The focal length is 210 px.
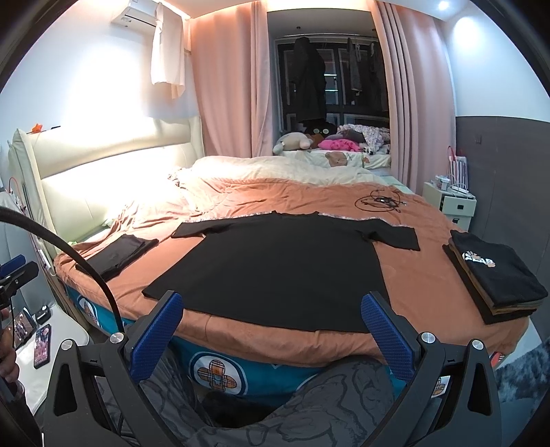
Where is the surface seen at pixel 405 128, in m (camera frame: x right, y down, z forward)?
(1.201, -0.944, 1.507)

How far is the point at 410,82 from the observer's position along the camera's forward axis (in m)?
1.32

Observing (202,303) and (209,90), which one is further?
(209,90)

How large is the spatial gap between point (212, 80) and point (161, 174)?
3.609 feet

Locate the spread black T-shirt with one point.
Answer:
[271, 271]

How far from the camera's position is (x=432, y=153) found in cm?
152.2

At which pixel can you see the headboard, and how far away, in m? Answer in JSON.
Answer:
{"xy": [103, 172], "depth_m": 0.859}

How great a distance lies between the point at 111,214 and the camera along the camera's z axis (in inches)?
35.19

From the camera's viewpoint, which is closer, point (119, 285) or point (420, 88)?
point (119, 285)

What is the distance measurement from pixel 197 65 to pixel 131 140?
1.18 meters

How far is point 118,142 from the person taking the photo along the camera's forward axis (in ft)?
3.16

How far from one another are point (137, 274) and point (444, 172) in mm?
2400

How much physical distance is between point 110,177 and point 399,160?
7.209 ft

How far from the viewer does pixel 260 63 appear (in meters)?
1.47

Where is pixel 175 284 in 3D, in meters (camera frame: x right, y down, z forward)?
(-0.230, 0.123, 0.466)

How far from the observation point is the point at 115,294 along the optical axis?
0.42m

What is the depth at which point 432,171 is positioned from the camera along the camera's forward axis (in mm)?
1572

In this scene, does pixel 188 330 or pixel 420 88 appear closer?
pixel 188 330

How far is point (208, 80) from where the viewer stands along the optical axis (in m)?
1.64
